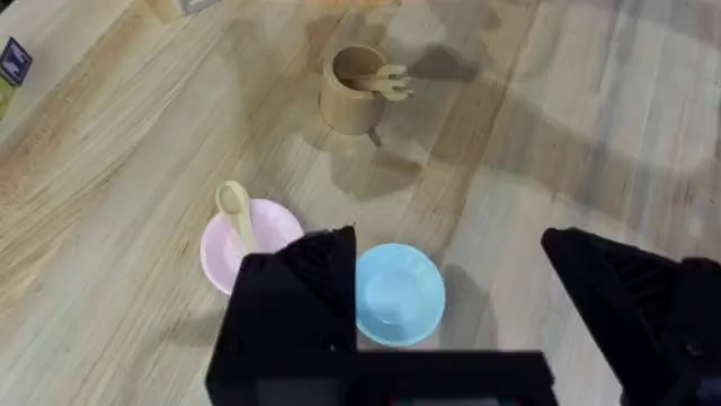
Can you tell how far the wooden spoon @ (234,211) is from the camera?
0.320m
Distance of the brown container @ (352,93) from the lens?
0.323m
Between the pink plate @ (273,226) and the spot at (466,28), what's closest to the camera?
the pink plate @ (273,226)
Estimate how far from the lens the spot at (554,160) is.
0.394m
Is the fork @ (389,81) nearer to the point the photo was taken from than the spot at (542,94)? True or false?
true
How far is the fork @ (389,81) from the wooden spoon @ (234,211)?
0.160m
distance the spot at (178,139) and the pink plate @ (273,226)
0.115m
